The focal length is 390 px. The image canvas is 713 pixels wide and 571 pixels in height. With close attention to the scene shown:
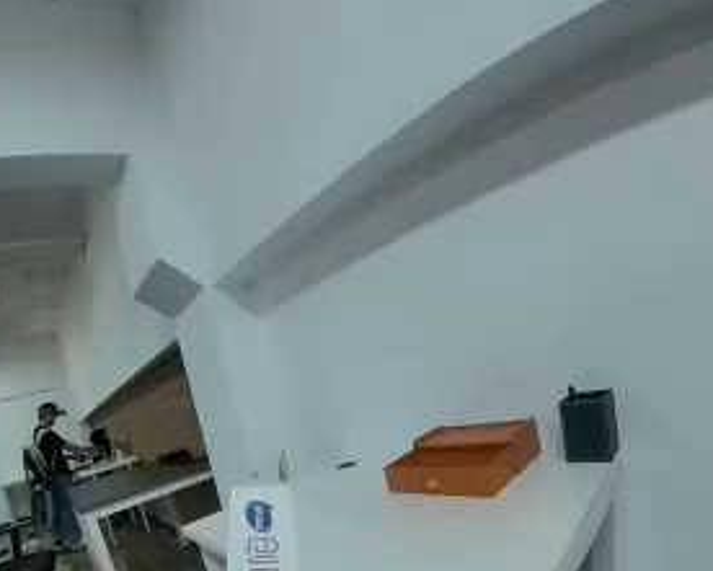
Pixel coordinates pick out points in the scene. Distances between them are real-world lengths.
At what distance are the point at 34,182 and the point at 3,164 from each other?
22.7cm

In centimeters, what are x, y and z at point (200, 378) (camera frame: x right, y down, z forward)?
(-76.1, 43.5, 177.3)

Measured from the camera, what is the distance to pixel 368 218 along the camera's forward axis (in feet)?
4.420

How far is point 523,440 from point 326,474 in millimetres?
651

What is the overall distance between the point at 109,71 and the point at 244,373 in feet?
5.981

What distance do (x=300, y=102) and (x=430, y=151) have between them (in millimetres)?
430

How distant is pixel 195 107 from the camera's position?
5.616 ft

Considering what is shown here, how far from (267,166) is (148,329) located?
5.628 feet

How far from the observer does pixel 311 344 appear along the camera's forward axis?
1.537 meters

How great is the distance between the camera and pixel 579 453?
797 millimetres

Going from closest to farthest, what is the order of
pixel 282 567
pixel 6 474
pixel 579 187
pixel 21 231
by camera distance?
pixel 282 567 < pixel 579 187 < pixel 21 231 < pixel 6 474

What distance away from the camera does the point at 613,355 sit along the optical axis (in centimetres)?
87.3

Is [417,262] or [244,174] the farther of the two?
[244,174]

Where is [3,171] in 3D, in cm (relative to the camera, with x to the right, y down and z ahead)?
(-160.8, -67.8, 145.7)

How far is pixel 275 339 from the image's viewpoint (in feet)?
5.545

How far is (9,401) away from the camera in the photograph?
4.316 meters

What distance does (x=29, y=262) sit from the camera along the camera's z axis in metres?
3.424

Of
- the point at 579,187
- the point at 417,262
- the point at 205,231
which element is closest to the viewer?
the point at 579,187

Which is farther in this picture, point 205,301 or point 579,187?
point 205,301

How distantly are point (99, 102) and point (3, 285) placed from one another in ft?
11.635

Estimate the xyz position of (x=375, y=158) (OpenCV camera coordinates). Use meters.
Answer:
(0.059, -0.351, 1.138)

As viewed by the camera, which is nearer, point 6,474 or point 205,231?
point 205,231

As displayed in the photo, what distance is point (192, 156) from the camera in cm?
174.1
